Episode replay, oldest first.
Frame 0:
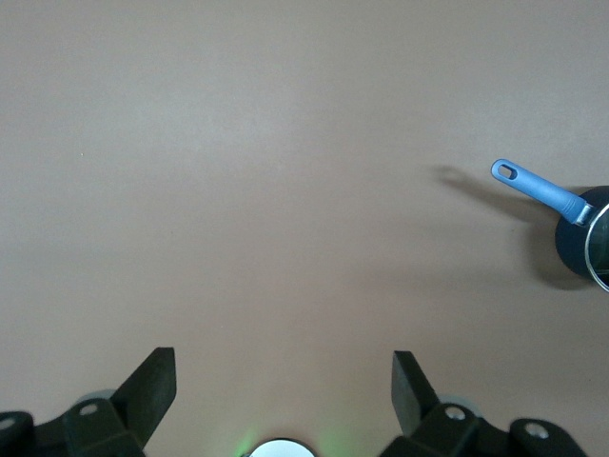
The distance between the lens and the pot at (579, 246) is 56.3 centimeters.
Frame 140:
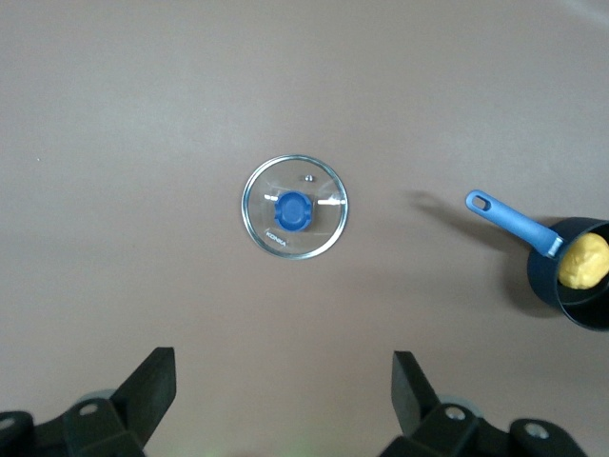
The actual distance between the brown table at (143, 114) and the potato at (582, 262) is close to 73.2 centimeters.
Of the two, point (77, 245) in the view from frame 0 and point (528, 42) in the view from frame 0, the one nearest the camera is point (528, 42) in the view from frame 0.
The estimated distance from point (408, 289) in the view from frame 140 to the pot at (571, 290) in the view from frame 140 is 27.6 centimeters.
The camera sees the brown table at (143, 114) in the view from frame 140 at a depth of 58.4 centimeters.
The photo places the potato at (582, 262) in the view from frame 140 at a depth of 57.2 centimeters.
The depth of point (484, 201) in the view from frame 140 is 51.0 centimeters.
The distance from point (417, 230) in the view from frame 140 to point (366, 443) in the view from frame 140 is 39.3 centimeters.
